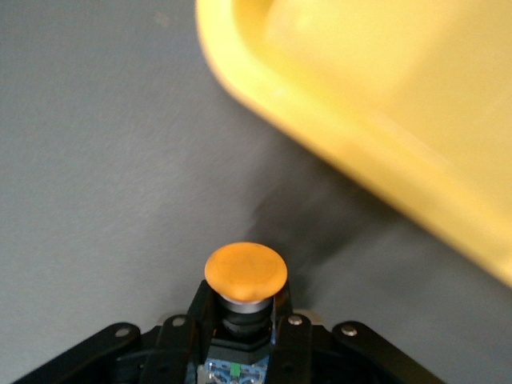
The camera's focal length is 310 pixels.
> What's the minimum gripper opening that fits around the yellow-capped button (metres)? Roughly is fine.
around 0.04 m
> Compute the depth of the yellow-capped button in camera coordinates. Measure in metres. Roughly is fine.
around 0.14 m
